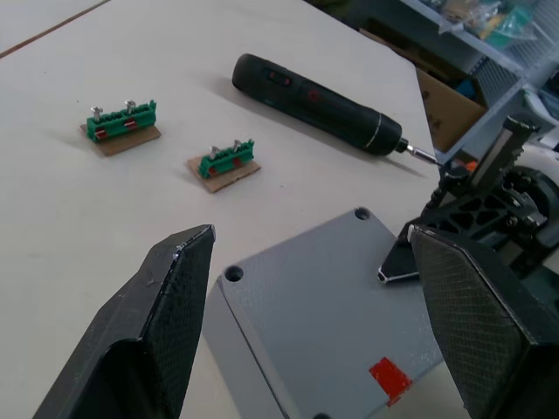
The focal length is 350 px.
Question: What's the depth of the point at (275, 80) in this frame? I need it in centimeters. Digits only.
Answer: 29.4

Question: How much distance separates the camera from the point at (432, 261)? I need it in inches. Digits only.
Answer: 3.6

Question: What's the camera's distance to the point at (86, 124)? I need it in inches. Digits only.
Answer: 8.2

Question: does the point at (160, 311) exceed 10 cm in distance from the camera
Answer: no

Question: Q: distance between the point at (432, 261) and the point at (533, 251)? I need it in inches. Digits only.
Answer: 4.2

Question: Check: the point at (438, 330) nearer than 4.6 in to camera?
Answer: yes

